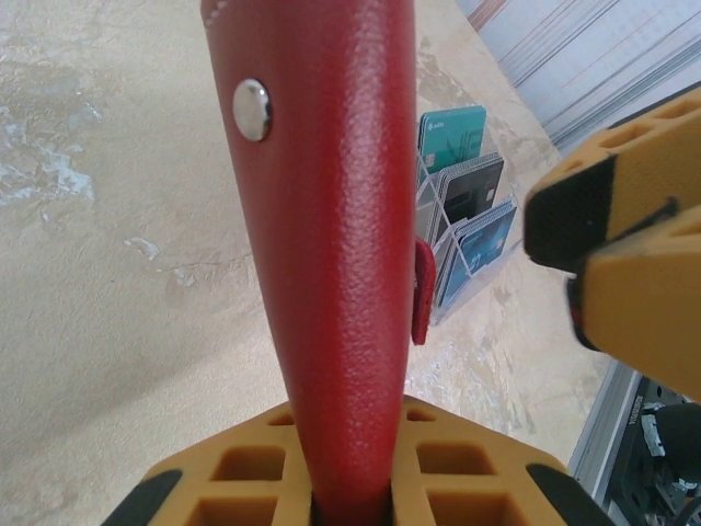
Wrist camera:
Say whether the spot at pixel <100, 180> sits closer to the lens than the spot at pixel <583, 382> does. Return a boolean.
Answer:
True
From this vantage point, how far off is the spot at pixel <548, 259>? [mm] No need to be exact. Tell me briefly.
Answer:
99 millimeters or so.
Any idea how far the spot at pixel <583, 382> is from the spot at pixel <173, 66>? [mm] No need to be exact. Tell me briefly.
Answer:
Best guess: 399 millimeters.
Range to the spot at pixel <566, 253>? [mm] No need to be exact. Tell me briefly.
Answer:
About 97 millimeters from the camera.
